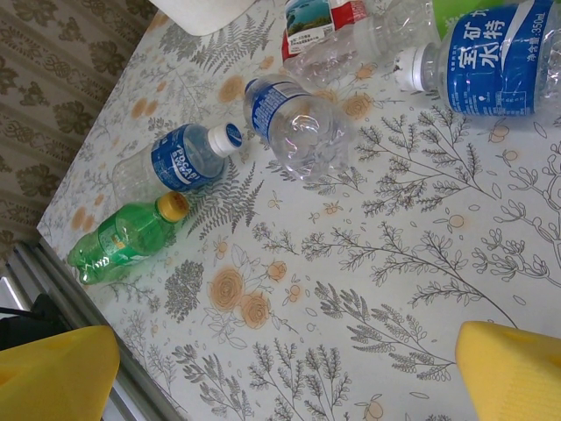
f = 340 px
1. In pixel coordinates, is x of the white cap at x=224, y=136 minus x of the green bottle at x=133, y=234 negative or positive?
positive
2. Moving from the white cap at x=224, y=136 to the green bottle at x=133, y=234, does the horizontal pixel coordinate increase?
no
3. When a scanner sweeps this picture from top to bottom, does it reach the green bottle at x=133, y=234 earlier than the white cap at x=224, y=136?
no
